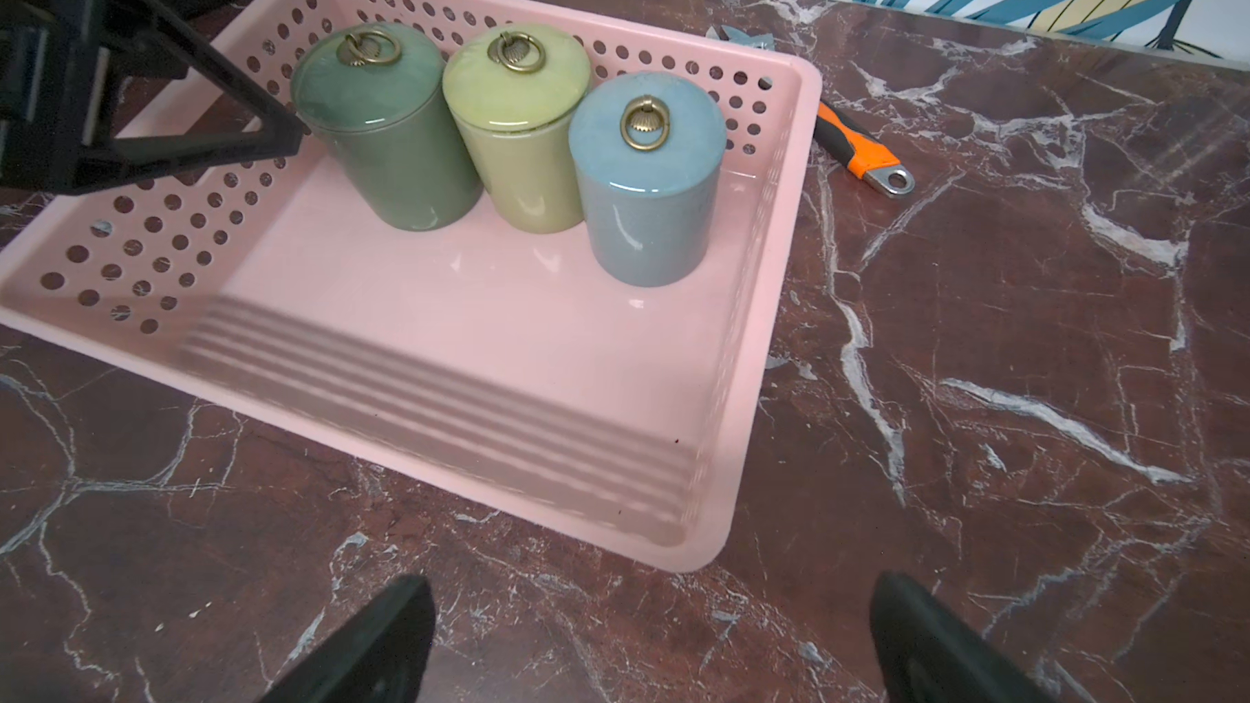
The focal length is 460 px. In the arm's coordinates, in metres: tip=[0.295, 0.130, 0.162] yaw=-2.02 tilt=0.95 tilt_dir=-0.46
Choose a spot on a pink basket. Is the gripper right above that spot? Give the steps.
Pink basket: pixel (762, 284)
Where the gripper would land: (646, 598)
Error right in the image ≈ 0.049 m
Error up in the image ≈ 0.113 m
Image right, in the arm's axes = (cos(yaw), sin(yaw)) = (cos(-2.02), sin(-2.02)) = (-0.434, -0.901)
Image up, in the arm's axes = (-sin(yaw), cos(yaw)) = (0.901, -0.434)
Move = error right × image right + error up × image up = 0.049 × (-0.434, -0.901) + 0.113 × (0.901, -0.434) = (0.081, -0.093) m
Goal = tip + move = (0.295, 0.130) + (0.081, -0.093) = (0.376, 0.037) m
Distance to move = √(0.081² + (-0.093)²) = 0.123 m
Lined up (within 0.02 m)? 0.123 ≥ 0.02, so no
